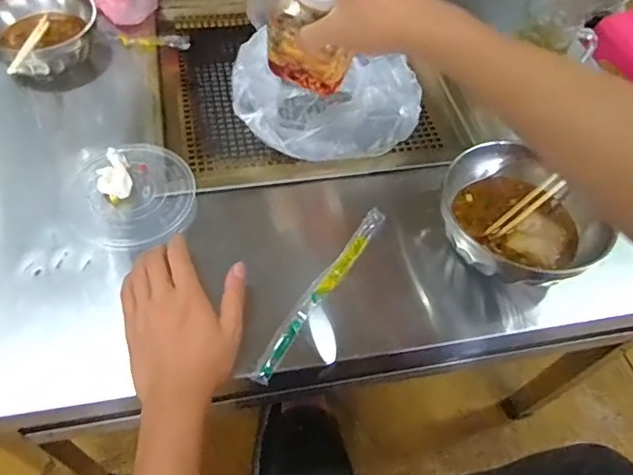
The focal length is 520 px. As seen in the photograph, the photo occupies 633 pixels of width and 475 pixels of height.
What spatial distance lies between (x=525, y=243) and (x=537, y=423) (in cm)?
58.2

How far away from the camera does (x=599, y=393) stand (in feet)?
3.366

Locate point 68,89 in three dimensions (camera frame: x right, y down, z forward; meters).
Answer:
(-0.351, -0.209, 0.719)

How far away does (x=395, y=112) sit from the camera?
638 millimetres

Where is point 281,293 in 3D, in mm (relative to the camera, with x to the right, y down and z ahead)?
(-41, 63, 577)

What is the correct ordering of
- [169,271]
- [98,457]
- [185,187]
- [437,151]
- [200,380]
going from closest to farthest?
1. [200,380]
2. [169,271]
3. [185,187]
4. [437,151]
5. [98,457]

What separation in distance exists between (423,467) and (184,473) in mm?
677

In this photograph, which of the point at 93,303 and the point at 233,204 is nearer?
the point at 93,303

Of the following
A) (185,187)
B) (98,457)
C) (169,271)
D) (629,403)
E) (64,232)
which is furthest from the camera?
(629,403)

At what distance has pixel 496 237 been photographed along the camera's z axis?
0.562 m

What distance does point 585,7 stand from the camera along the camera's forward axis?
1.572 m

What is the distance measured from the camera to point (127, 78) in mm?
782

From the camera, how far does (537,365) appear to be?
3.442 ft

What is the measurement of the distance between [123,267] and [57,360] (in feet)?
0.374

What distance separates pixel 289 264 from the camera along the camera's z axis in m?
0.624

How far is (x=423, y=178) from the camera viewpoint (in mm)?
744

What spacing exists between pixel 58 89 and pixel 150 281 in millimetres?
397

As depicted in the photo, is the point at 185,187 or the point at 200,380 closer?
the point at 200,380

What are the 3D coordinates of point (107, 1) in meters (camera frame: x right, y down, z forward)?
(-0.310, -0.349, 0.758)

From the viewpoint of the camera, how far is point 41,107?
0.685m

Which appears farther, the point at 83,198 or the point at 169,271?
the point at 83,198

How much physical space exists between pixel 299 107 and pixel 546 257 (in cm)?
37.7

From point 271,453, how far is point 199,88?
0.546 m
